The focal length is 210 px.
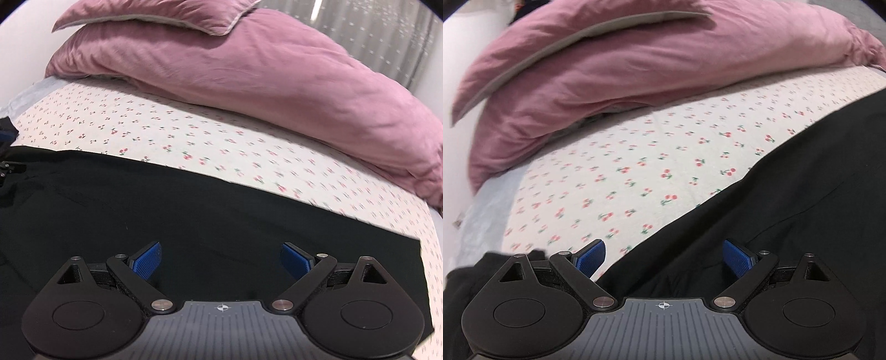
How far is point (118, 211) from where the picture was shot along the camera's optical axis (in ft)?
0.67

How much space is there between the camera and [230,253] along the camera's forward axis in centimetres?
19.8

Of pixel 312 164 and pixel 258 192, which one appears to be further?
pixel 312 164

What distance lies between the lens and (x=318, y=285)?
0.225ft

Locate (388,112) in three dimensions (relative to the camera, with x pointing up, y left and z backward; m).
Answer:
(0.185, -0.356, -0.322)

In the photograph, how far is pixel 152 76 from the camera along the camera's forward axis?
1.252 feet

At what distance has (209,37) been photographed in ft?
1.12

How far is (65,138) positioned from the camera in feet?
0.87

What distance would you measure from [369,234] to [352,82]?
0.30 meters

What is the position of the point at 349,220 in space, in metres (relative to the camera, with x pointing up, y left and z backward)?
(-0.033, -0.178, -0.257)

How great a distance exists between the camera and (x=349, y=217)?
10.24 inches

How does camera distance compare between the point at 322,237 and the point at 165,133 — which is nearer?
the point at 322,237

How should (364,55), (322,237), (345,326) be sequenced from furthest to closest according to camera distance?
(364,55) → (322,237) → (345,326)

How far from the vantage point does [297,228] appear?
0.761ft

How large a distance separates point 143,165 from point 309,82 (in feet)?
1.07

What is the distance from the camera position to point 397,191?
13.66 inches

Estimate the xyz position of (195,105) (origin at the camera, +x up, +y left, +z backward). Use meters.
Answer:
(0.183, 0.056, -0.388)

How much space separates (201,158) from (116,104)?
23.5cm

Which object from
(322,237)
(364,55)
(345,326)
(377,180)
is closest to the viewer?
(345,326)

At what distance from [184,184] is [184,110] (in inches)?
7.70

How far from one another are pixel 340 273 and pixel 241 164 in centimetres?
22.8

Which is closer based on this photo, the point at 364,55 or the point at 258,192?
the point at 258,192

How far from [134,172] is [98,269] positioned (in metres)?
0.18
